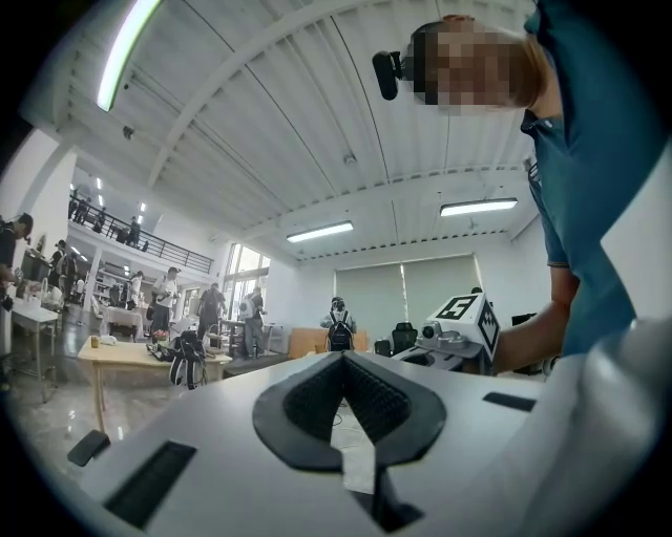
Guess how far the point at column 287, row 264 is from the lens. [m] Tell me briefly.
That's 4.07 m.
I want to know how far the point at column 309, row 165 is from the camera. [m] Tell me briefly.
1.59 m.
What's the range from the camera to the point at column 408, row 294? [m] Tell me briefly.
That's 3.34 m.
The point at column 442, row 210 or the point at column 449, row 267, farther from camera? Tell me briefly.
My answer is the point at column 449, row 267.
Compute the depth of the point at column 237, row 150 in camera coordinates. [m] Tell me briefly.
Approximately 1.31 m.
